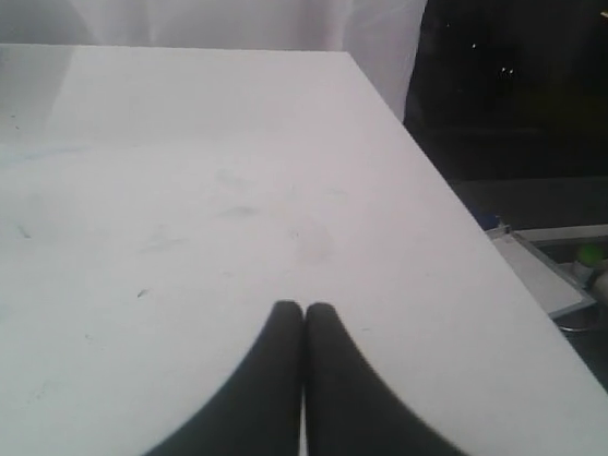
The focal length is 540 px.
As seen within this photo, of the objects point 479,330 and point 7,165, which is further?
point 7,165

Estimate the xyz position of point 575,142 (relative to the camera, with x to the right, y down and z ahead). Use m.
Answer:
(0.871, -0.276, 1.730)

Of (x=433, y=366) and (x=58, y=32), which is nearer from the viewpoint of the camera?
(x=433, y=366)

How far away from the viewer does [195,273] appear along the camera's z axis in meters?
0.372

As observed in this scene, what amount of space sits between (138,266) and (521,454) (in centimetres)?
25.7

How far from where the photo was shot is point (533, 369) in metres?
0.335

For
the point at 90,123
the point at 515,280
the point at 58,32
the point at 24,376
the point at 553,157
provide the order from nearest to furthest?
the point at 24,376
the point at 515,280
the point at 90,123
the point at 58,32
the point at 553,157

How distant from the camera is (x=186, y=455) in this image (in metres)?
0.067

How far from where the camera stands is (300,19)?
30.41 inches

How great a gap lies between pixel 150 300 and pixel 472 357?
0.671 feet

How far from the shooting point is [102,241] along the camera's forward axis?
0.389 meters

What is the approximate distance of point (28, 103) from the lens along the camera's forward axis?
0.540 metres

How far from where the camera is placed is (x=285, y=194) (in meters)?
0.454

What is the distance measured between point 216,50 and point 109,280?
43.6cm

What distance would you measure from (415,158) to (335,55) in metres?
0.271

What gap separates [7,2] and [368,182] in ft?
1.710

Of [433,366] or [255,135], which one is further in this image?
[255,135]

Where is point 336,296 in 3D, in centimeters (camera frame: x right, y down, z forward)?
(2.2, 4.6, 36.7)

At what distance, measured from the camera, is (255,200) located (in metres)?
0.445

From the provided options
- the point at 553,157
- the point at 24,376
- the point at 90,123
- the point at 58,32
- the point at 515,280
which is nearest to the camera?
the point at 24,376

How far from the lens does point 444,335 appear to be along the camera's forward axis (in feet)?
1.145

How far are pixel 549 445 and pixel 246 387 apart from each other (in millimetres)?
270

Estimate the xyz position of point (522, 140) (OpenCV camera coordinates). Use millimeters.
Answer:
(683, -276, 1683)
